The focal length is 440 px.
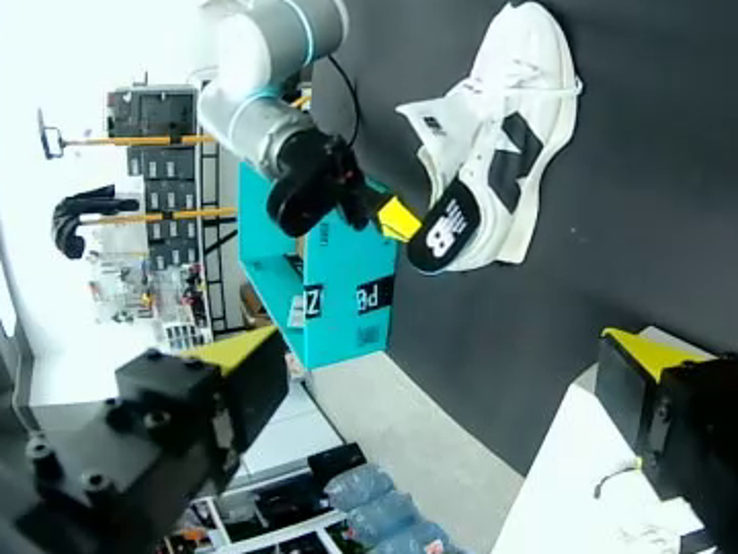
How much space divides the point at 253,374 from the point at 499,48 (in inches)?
15.20

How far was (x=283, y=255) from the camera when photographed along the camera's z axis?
1.042m

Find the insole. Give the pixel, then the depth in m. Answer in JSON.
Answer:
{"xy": [445, 230], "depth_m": 0.405}

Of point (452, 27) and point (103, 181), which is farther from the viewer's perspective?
point (103, 181)

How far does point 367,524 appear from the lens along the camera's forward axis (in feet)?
7.745

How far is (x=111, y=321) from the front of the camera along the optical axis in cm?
330.7

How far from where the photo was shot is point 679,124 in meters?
0.276

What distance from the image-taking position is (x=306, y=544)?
2474mm

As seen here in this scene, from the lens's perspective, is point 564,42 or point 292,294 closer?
point 564,42

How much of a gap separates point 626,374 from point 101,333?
4.094m

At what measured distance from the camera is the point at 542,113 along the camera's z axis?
0.359 m

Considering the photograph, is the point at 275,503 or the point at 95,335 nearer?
the point at 275,503

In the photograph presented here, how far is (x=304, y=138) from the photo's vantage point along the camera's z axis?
477mm

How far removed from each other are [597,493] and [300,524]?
2792 mm

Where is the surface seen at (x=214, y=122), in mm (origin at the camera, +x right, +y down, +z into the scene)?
(-216, -197, 533)

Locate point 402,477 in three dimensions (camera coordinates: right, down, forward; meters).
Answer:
(0.167, 1.299, 2.569)

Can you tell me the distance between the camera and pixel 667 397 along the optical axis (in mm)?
66

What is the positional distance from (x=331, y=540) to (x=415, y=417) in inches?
44.51
